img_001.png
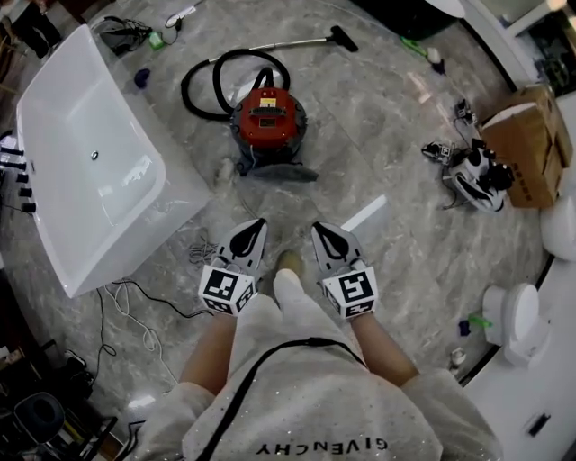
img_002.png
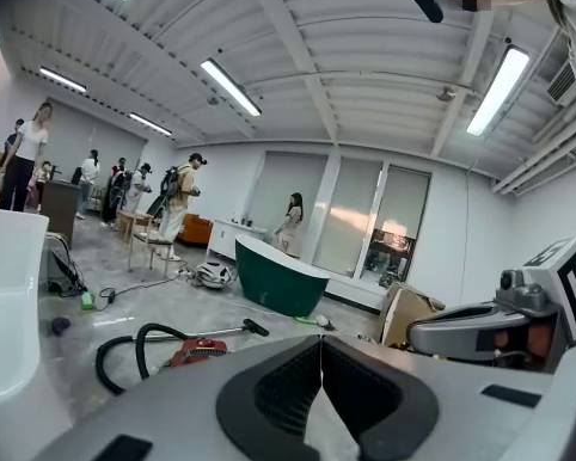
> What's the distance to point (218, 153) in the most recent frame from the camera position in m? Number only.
4.72
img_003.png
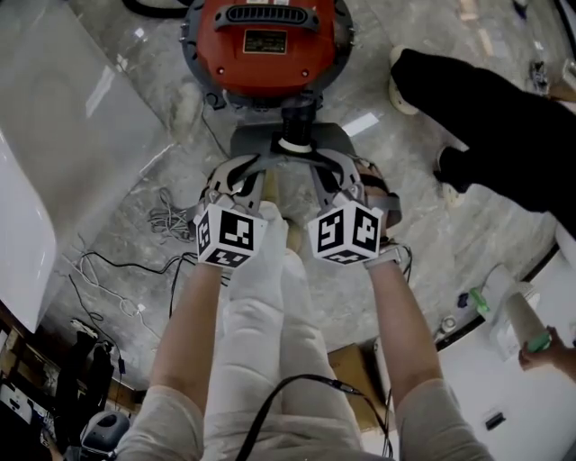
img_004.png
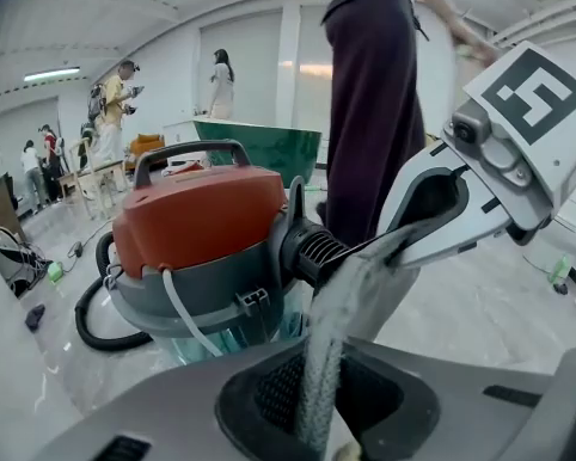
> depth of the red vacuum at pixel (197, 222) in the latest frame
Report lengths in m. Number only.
0.15
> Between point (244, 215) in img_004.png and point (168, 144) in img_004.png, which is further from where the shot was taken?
point (168, 144) in img_004.png
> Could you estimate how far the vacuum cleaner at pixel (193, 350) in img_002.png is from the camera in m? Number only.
0.44
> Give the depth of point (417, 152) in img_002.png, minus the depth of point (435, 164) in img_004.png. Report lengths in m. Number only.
2.27
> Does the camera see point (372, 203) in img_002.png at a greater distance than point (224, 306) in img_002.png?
Yes
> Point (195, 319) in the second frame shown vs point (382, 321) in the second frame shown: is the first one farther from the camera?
No
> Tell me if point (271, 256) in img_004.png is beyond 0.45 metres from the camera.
No
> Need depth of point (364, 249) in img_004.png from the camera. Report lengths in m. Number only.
0.12
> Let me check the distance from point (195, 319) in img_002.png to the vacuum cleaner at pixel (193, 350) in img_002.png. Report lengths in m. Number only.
1.09
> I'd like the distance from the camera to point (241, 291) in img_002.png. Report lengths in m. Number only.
2.23
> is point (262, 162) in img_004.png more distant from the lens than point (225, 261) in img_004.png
Yes
